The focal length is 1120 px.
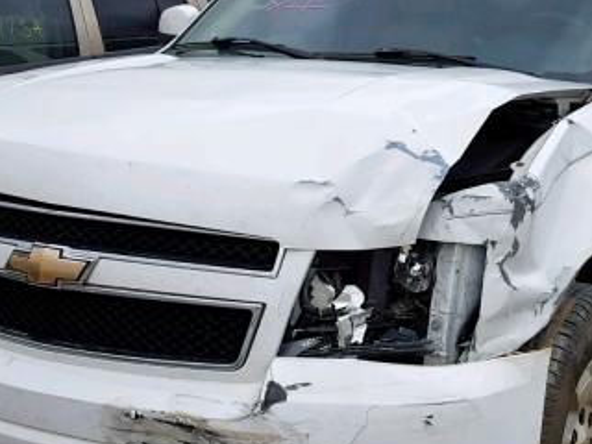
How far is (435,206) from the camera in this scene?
2.51 metres

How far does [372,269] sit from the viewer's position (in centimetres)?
249

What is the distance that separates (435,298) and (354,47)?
153 centimetres

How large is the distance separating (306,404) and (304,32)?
6.44 ft

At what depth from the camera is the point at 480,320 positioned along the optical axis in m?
2.45

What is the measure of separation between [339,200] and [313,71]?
109cm

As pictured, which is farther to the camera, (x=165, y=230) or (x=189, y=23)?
(x=189, y=23)

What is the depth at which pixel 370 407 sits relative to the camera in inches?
91.8

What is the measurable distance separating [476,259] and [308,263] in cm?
38

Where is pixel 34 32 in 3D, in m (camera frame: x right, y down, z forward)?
(-1.33, -0.97, 5.79)

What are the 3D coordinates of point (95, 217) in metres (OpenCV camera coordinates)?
(-0.45, -0.01, 2.57)

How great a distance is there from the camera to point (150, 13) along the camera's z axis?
249 inches

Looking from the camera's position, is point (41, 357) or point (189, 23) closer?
point (41, 357)

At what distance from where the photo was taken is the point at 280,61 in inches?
147

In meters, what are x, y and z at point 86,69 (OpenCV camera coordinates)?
(-0.71, -0.52, 3.84)

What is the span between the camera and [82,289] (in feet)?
8.46

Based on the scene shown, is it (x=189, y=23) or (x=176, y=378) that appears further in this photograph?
(x=189, y=23)

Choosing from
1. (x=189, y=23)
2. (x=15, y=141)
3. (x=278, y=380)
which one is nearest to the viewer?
(x=278, y=380)

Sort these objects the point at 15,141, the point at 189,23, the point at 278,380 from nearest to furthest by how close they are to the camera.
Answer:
1. the point at 278,380
2. the point at 15,141
3. the point at 189,23

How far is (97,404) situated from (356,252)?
0.66 m

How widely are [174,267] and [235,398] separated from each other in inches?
12.7

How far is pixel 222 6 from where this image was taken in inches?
177

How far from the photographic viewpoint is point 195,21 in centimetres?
454
